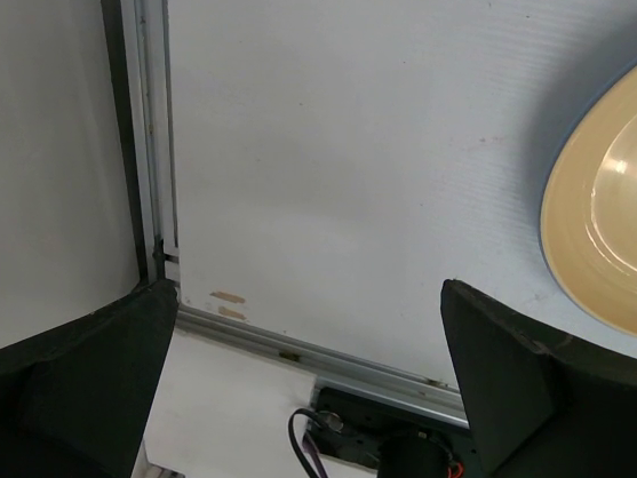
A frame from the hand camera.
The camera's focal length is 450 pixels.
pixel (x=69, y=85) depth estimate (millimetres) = 315
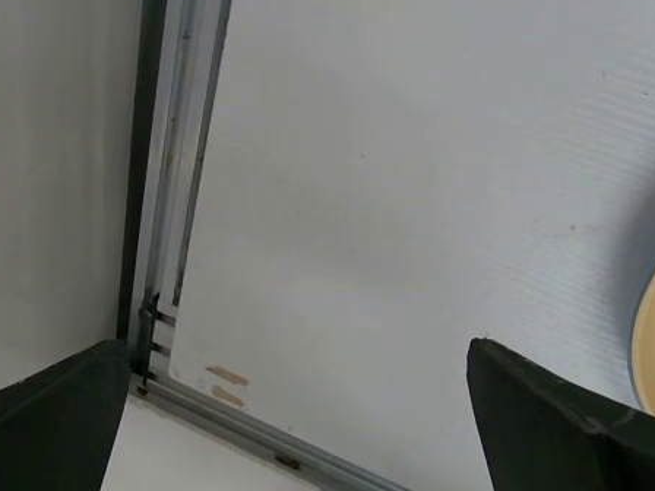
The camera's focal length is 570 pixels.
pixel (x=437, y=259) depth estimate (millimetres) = 310
